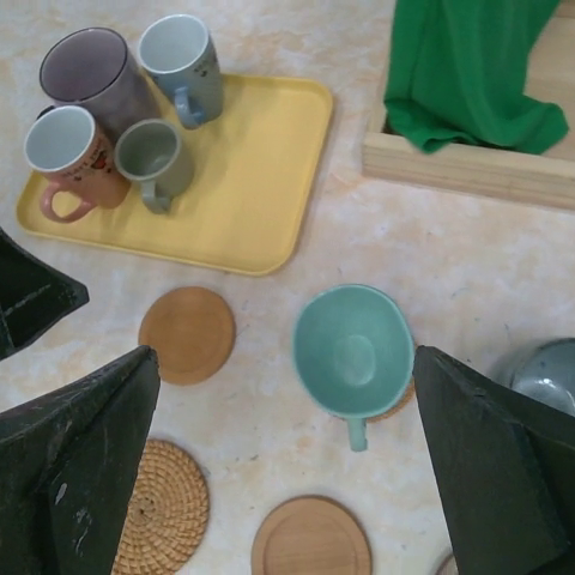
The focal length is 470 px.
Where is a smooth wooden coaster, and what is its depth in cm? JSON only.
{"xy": [188, 326], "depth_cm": 42.2}
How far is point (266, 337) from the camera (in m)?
0.413
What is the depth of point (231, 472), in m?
0.379
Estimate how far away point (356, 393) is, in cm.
36.8
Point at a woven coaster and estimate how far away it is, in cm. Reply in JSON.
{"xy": [168, 515], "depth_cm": 37.1}
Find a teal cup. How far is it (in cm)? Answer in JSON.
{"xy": [353, 344], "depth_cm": 38.5}
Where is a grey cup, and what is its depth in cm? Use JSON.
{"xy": [177, 54], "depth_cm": 44.6}
